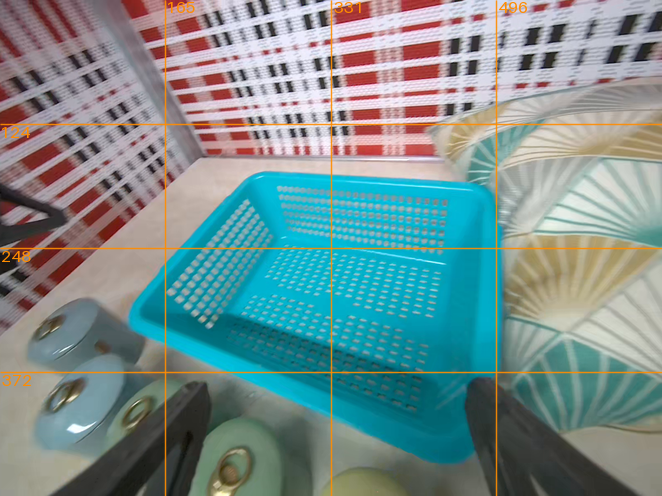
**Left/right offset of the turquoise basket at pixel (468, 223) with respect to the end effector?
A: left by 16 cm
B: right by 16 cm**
B

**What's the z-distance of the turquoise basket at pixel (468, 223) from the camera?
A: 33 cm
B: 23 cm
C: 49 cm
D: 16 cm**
A

